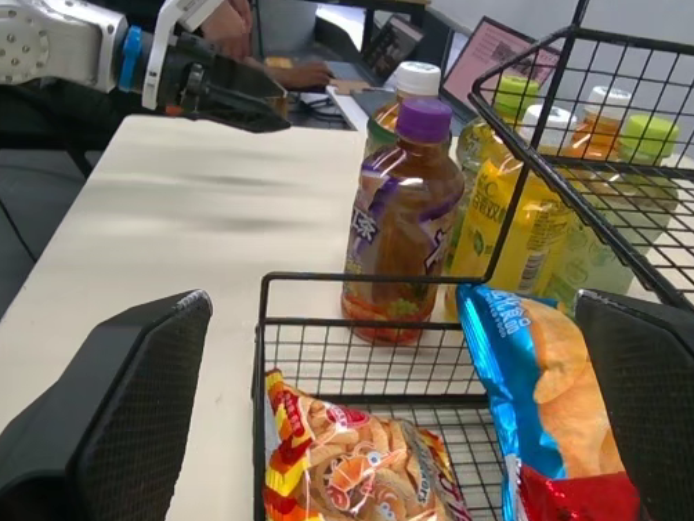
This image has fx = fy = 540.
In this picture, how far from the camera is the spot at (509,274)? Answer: 33.8 centimetres or so.
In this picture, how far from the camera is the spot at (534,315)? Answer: Estimated at 25.6 centimetres.
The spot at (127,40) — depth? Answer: Roughly 40.6 centimetres from the viewpoint.
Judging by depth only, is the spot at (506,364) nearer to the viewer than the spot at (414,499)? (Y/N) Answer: N.
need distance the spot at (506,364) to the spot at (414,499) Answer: My estimate is 8.0 centimetres.
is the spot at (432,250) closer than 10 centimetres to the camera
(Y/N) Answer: N.
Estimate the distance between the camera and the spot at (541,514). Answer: Close to 18.5 centimetres.
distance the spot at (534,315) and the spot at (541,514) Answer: Close to 9.6 centimetres.
